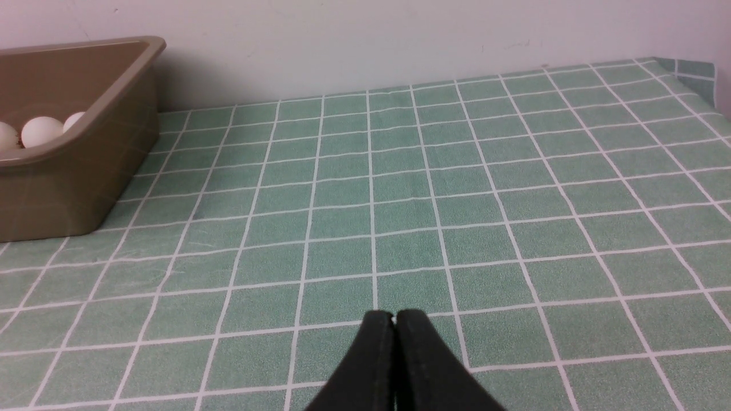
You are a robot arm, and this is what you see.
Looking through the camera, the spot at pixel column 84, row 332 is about 32.7 cm away.
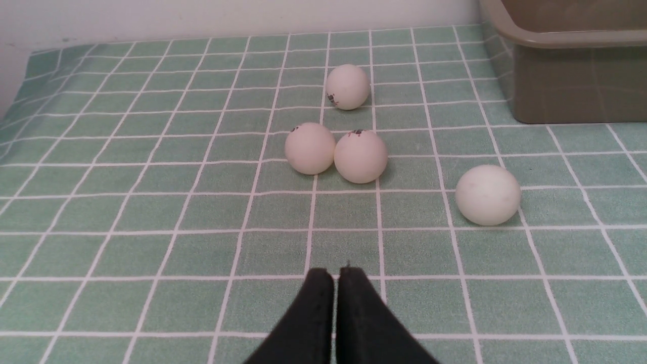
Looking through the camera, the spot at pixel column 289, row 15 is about 50.2 cm away.
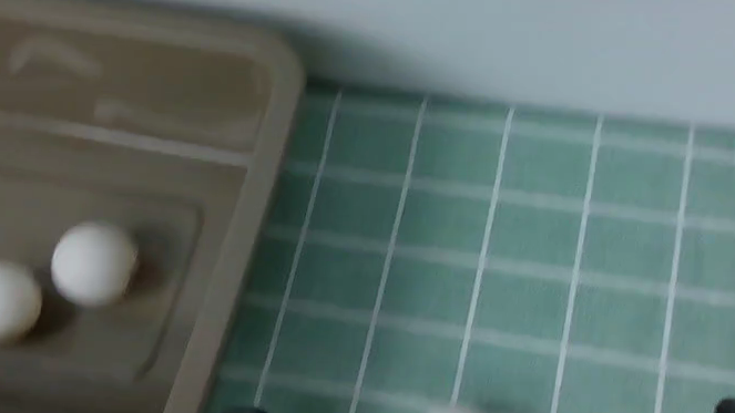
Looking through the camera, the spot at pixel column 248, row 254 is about 43.6 cm away.
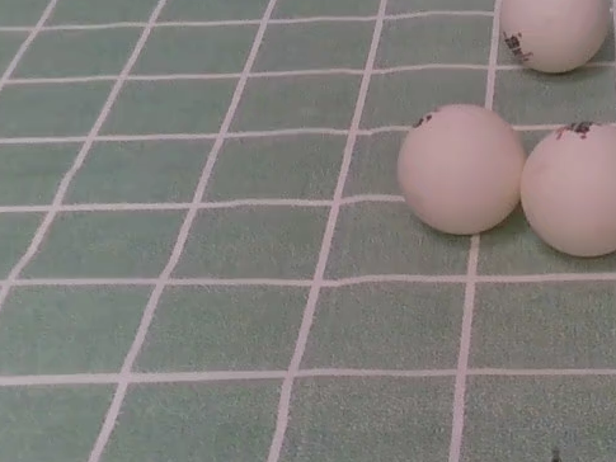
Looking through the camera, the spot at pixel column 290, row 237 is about 35.3 cm away.
